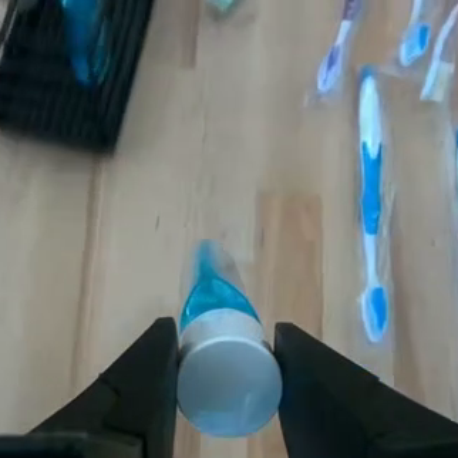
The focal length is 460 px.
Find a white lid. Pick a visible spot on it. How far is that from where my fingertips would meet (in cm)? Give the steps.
Where the fingertips would meet: pixel (224, 341), depth ≈ 11.0 cm
White lid: pixel (229, 376), depth ≈ 9.7 cm
Forward = object depth − fingertip depth = 9.7 − 11.0 = -1.3 cm
Right of the fingertips ≈ 0.0 cm
Down from the fingertips ≈ 0.5 cm
Total distance = √(forward² + right² + down²) = √((-1.3)² + 0.0² + 0.5²) = 1.4 cm
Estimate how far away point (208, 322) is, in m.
0.104
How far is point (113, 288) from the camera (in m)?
0.282
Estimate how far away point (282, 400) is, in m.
0.093
